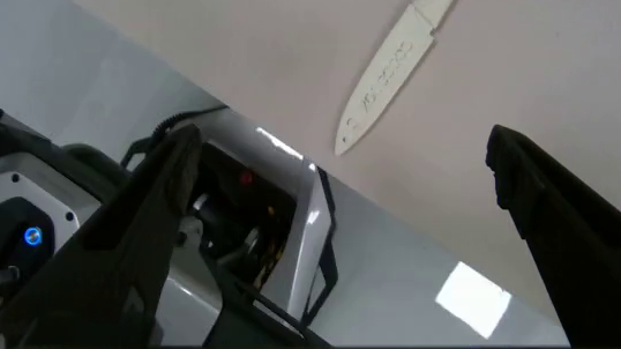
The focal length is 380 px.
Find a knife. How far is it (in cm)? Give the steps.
Pixel: (408, 42)
Endpoints: (392, 31), (424, 53)
Size in pixels = √((424 - 392)² + (53 - 31)²) = 39 px
True size ≈ 2.7 cm
Distance from the camera = focal length × true size / size in pixels = 380 × 2.7 / 39 = 26.3 cm
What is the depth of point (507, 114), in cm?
25.8
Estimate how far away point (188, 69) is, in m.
0.291
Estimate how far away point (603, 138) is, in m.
0.250
